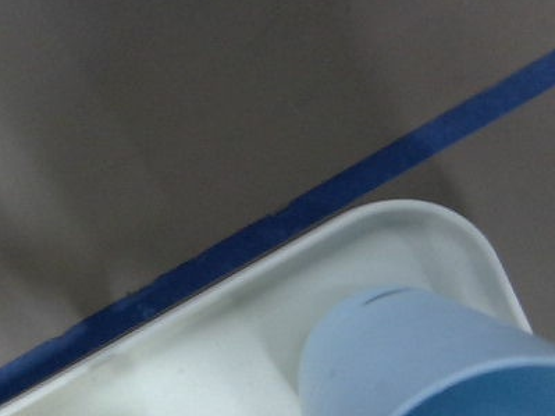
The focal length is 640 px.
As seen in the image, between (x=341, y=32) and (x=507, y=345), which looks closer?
(x=507, y=345)

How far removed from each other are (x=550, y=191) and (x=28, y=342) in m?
0.171

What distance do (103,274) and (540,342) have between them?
0.120m

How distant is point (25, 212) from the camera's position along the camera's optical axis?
185 millimetres

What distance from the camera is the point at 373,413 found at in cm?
12.9

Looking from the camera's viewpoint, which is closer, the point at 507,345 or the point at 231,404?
the point at 507,345

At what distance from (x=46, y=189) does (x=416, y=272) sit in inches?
4.55

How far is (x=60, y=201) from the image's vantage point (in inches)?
7.33

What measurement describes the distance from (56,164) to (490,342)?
0.125m

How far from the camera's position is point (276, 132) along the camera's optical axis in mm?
194

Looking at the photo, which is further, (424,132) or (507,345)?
(424,132)

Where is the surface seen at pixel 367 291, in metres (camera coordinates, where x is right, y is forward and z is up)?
(0.028, 0.202, -0.026)

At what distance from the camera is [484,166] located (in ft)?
0.680

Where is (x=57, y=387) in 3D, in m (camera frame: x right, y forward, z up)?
(-0.067, 0.190, -0.055)

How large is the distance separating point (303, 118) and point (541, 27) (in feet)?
0.254

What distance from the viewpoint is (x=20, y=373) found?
0.193 metres

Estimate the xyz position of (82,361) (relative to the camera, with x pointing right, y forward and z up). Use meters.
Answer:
(-0.059, 0.192, -0.047)

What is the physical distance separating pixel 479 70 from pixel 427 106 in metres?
0.019

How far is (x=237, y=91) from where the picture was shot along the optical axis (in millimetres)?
190

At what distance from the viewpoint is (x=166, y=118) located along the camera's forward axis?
187mm

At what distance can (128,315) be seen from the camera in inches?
7.68
